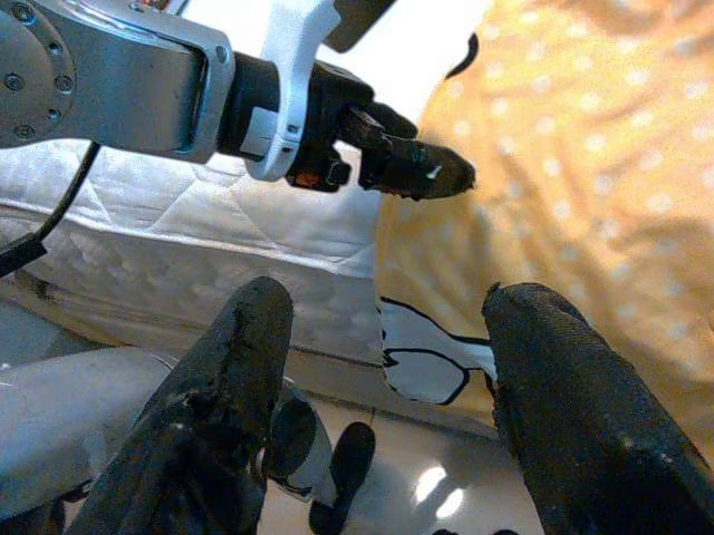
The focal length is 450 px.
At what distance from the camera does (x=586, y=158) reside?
25.8 cm

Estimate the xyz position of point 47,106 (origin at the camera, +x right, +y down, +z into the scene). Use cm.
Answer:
(-11.0, -5.8, 16.1)

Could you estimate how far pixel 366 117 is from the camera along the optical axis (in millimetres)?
213

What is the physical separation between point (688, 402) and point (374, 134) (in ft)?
0.905

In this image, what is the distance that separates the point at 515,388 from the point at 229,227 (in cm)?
36.2

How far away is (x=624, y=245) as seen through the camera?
0.256 meters

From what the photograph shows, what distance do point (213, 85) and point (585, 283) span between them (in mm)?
236

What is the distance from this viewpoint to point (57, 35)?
5.98 inches

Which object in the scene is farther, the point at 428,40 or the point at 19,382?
the point at 428,40

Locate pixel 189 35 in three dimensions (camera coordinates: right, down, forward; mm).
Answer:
(-65, -93, 179)

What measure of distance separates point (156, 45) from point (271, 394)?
6.00 inches

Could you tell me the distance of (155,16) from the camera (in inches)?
6.95

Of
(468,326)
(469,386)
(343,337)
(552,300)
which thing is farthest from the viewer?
(343,337)

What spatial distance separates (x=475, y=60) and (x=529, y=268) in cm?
14.0

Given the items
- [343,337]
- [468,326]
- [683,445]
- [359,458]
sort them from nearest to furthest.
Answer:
[683,445], [468,326], [343,337], [359,458]

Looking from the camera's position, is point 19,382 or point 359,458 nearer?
point 19,382

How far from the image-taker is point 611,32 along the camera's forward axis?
10.71 inches

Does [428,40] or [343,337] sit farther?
[343,337]

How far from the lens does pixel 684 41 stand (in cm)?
25.3

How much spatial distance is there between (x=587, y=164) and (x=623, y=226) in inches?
1.61

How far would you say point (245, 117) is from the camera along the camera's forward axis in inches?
7.86

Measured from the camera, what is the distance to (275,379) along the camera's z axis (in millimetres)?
80

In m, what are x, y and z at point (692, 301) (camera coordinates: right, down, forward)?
(0.191, 0.019, 0.251)
